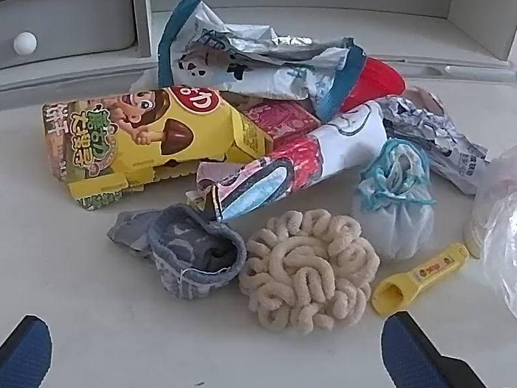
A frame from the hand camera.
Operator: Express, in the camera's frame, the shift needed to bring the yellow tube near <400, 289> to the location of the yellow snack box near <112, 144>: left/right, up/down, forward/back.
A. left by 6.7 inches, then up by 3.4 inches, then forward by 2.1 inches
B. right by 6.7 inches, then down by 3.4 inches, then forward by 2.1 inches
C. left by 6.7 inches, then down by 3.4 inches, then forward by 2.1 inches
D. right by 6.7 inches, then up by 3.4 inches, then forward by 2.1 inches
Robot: A. left by 6.7 inches, then up by 3.4 inches, then forward by 2.1 inches
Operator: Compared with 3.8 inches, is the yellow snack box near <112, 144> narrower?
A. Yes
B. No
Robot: A. Yes
